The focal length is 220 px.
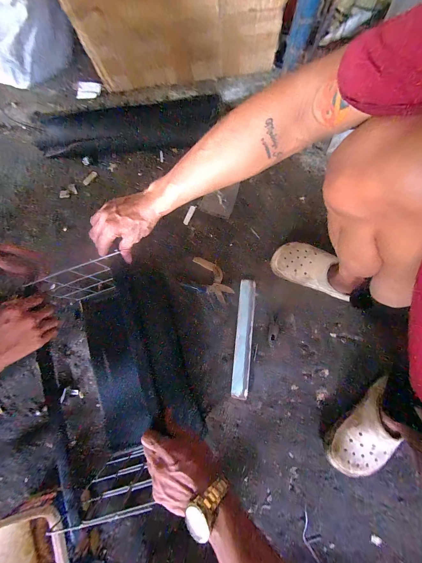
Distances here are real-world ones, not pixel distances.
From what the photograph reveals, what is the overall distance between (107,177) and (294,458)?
3.025 ft

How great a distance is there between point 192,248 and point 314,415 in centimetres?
52.1

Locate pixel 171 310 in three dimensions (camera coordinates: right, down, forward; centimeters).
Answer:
(-11.2, 8.3, 61.8)

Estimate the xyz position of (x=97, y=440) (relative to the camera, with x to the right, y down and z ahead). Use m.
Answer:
(-0.263, 0.369, 0.507)

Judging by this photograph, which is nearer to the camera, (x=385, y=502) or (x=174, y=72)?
(x=385, y=502)

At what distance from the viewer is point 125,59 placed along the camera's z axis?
0.562 meters

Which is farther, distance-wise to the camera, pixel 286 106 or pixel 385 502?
pixel 385 502

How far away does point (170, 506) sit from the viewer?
0.309 meters

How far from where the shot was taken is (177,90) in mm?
639

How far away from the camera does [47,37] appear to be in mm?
557

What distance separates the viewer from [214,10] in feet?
1.572

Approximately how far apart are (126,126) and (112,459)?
34.52 inches

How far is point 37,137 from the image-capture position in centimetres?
68.0

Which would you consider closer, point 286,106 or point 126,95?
point 286,106

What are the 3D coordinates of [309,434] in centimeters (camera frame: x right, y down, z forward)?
(22.7, 35.1, 50.1)

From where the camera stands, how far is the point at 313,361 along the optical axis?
55.4cm

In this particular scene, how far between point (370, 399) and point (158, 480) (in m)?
0.457

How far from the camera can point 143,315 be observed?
24.23 inches

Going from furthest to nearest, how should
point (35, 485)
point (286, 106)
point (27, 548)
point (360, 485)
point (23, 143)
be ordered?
1. point (23, 143)
2. point (27, 548)
3. point (360, 485)
4. point (35, 485)
5. point (286, 106)

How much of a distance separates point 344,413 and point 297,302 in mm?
267

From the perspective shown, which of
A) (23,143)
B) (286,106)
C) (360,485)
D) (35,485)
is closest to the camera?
(286,106)

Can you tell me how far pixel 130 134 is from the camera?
66.5cm

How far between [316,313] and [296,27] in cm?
70.8
